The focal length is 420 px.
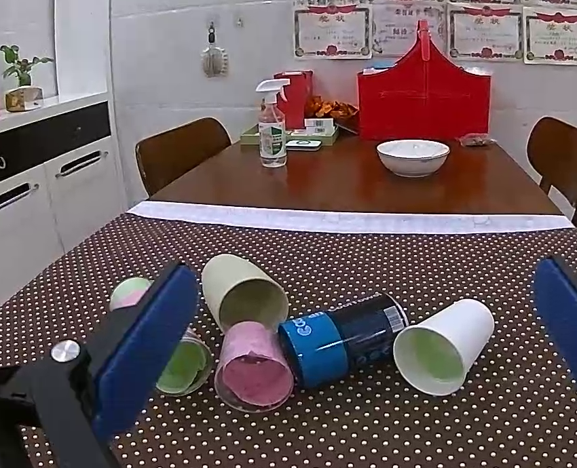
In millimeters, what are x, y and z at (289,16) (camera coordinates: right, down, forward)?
(-16, -750, 1325)

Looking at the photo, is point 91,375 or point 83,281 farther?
point 83,281

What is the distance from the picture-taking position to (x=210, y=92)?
1.508 metres

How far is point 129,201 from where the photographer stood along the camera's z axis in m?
1.795

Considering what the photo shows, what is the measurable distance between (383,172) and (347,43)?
2.077 feet

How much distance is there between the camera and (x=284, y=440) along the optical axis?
12.63 inches

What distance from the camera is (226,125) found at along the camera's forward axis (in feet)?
5.069

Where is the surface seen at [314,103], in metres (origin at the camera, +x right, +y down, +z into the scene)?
(0.083, -0.435, 1.354)

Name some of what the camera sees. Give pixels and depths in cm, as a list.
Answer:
- pink cup (255,363): 35.1 cm
- white paper cup (445,355): 34.9 cm
- white sideboard (24,173): 122.4 cm
- pale green cup (245,300): 44.8 cm
- white bowl (413,157): 94.8 cm
- red basket (425,104): 116.3 cm

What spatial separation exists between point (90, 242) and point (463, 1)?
1312 millimetres

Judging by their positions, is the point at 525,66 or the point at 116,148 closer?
the point at 525,66

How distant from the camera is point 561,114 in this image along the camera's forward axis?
4.020ft

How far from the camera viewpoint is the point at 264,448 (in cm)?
31.5

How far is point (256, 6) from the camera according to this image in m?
1.337

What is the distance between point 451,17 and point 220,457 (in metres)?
1.397

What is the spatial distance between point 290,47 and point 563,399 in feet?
4.479

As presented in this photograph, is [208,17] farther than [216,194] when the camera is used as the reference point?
Yes

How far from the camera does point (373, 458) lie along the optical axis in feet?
0.964
